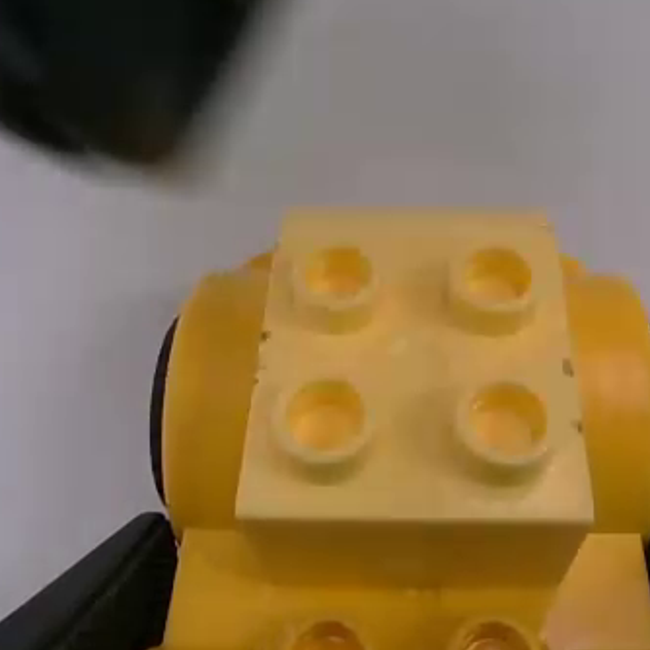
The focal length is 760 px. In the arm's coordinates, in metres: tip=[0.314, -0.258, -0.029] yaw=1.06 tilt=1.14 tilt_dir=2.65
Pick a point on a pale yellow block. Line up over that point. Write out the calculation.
Pale yellow block: pixel (411, 388)
Going straight down, the gripper lands at: (411, 551)
Gap right in the picture ≈ 0.002 m
Gap up in the picture ≈ 0.003 m
Picture right, in the arm's axes = (cos(yaw), sin(yaw)) = (cos(1.06), sin(1.06)) = (0.489, 0.872)
Picture up, in the arm's axes = (-sin(yaw), cos(yaw)) = (-0.872, 0.489)
Move = gap right × picture right + gap up × picture up = 0.002 × (0.489, 0.872) + 0.003 × (-0.872, 0.489) = (-0.002, 0.003) m
New position = tip + move = (0.314, -0.258) + (-0.002, 0.003) = (0.312, -0.255) m
Distance to move = √((-0.002)² + 0.003²) = 0.004 m
Lined up before moving (within 0.02 m)? 0.004 < 0.02, so yes
